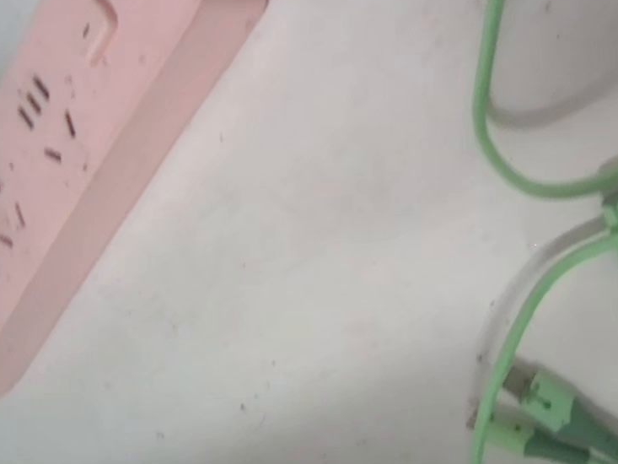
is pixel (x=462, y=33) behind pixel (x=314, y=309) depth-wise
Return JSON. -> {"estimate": false}
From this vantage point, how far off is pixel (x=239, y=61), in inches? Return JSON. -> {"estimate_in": 7.9}
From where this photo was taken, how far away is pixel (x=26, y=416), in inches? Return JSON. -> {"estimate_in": 12.8}
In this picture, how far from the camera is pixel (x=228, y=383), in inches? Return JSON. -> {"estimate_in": 9.5}
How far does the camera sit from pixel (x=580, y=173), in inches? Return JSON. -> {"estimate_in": 5.4}
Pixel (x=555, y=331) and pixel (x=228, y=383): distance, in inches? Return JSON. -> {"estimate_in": 5.2}
